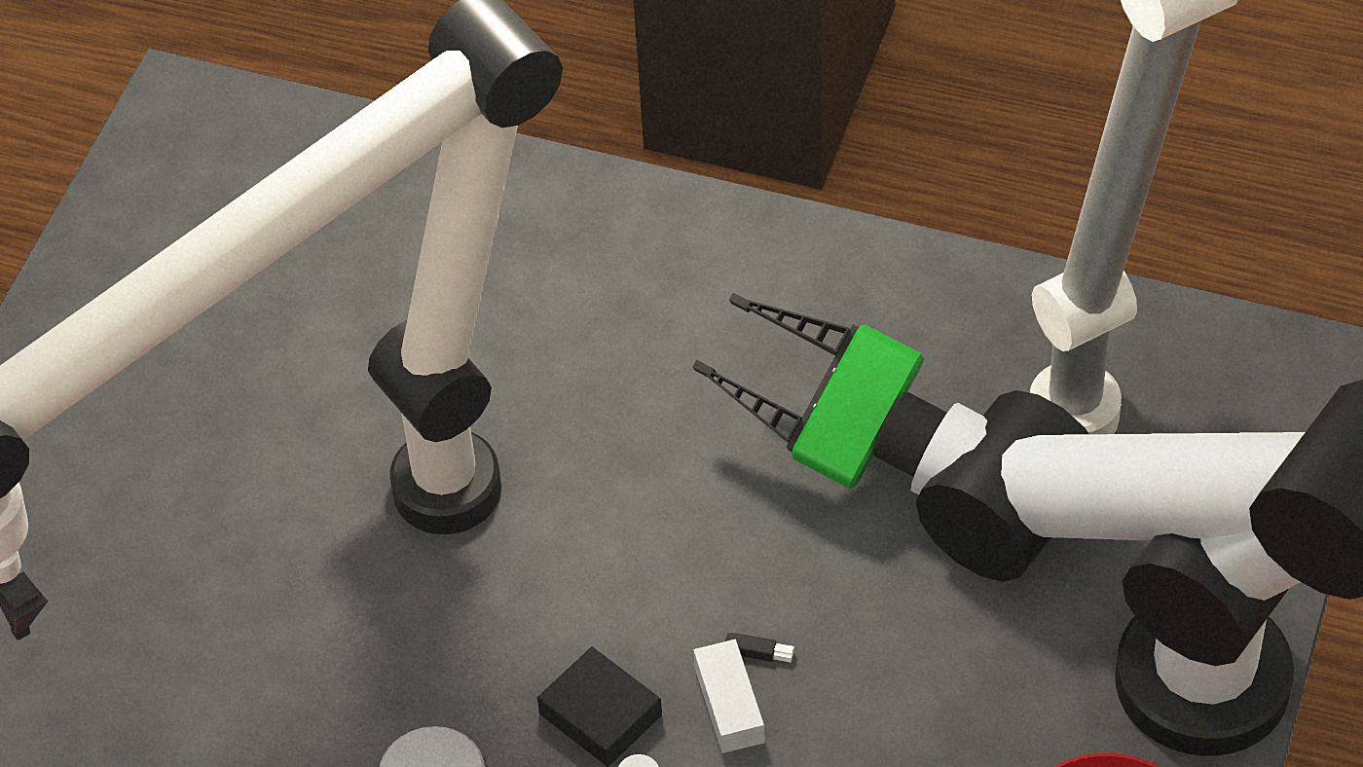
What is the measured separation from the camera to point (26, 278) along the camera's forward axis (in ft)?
9.924

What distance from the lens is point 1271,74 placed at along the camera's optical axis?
13.194ft

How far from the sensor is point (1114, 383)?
112.79 inches

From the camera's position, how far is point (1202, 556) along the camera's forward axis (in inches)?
99.34

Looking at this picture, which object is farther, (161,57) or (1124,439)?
(161,57)

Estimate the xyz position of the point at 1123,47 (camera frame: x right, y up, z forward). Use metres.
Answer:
(0.535, 0.408, 4.057)

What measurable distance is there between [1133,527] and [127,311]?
0.783 meters

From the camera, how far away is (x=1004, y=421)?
2.740 metres

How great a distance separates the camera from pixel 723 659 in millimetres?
2718

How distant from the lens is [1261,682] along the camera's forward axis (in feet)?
8.786

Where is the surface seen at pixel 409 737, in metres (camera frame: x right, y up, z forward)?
(-0.208, -0.271, 2.558)

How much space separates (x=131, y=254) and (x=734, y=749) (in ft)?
2.496

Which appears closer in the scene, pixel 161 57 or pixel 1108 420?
pixel 1108 420

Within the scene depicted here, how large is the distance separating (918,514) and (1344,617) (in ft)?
3.112

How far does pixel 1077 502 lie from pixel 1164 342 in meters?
0.357

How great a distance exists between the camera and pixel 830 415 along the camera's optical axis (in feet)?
9.110

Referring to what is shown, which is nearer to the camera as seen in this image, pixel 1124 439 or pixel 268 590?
pixel 1124 439
